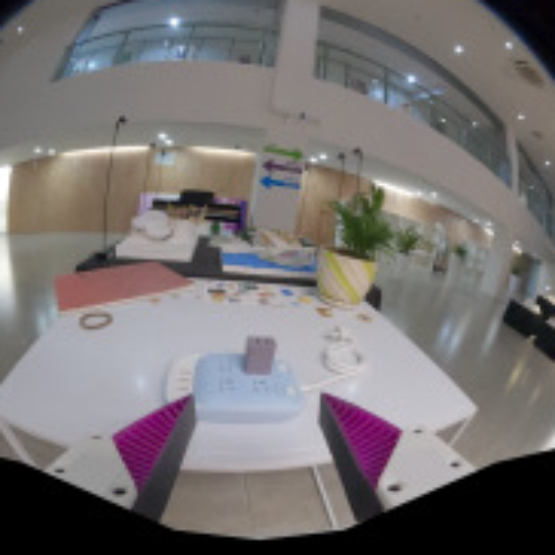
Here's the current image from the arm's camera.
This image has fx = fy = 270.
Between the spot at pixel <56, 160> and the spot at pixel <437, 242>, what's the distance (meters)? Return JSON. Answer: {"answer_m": 10.18}
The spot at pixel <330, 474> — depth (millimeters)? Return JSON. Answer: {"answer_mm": 946}
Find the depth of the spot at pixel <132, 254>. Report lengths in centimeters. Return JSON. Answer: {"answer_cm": 99}
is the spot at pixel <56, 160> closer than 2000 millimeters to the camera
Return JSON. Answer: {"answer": false}
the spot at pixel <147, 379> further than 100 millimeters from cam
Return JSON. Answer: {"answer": true}
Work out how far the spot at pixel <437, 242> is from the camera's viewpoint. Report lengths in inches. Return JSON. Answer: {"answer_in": 252}
